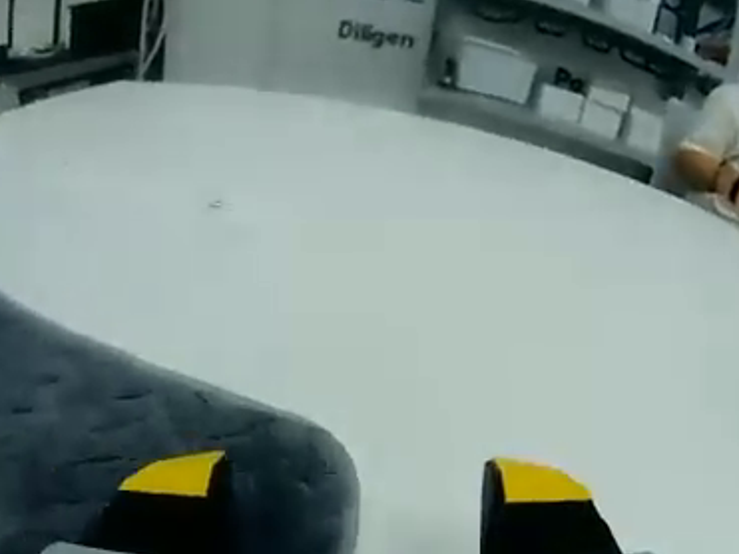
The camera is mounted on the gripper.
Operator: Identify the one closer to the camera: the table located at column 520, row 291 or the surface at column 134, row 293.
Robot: I'd say the surface at column 134, row 293.
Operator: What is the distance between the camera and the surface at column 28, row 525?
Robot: The depth is 86 mm.
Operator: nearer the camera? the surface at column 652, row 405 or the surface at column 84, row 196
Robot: I'd say the surface at column 652, row 405.
